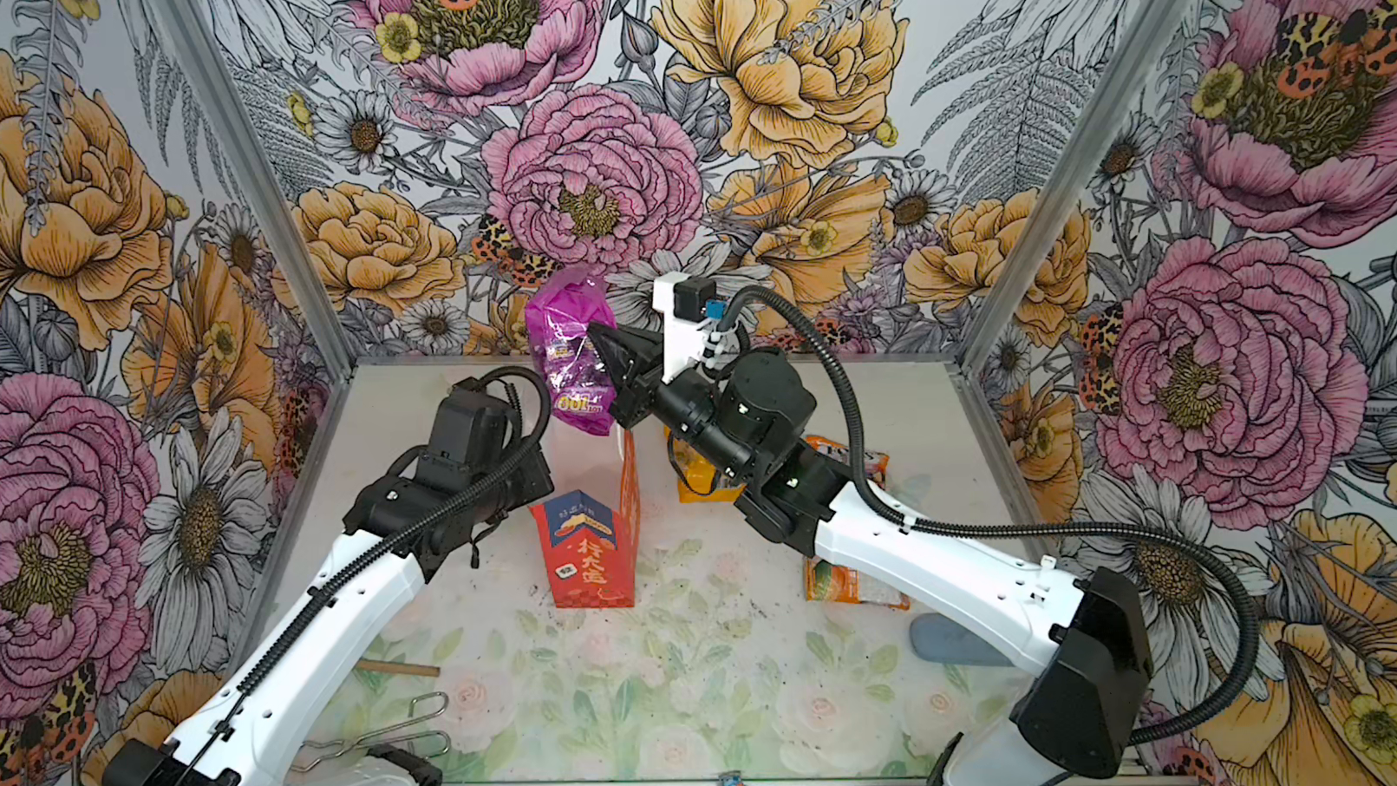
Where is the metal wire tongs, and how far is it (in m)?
(363, 740), 0.814 m
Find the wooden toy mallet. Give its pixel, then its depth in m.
(365, 665), 0.863 m
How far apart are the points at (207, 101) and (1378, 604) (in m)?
1.396
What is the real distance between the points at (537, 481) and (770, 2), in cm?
66.1
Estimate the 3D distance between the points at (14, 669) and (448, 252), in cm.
75.4
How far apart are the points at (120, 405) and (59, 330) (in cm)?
10.9
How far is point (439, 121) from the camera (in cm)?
93.6
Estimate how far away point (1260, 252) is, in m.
0.707
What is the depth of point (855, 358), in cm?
128.6
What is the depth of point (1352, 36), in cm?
61.5
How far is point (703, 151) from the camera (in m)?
0.971
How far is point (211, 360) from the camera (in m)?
0.893
